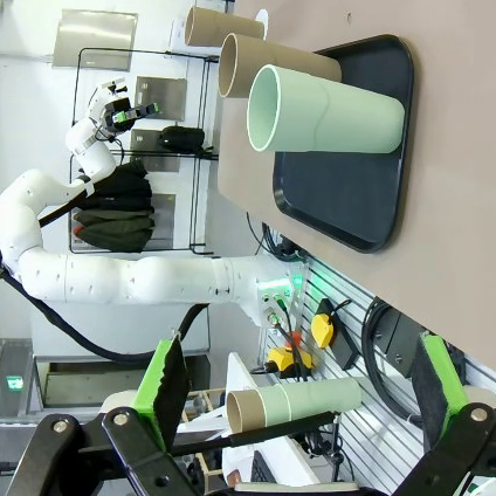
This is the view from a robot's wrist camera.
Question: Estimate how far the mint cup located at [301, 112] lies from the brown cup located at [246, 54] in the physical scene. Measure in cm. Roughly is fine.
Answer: About 17 centimeters apart.

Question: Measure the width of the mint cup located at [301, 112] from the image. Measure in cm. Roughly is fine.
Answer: Somewhere near 7 centimeters.

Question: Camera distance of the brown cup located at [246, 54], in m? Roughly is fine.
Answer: That's 0.49 meters.

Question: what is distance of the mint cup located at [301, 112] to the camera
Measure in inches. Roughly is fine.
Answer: It's about 15 inches away.

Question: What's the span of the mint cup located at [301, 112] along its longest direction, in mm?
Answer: Around 170 millimeters, longest side.

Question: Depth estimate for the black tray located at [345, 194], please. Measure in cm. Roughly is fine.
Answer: 56 centimeters or so.

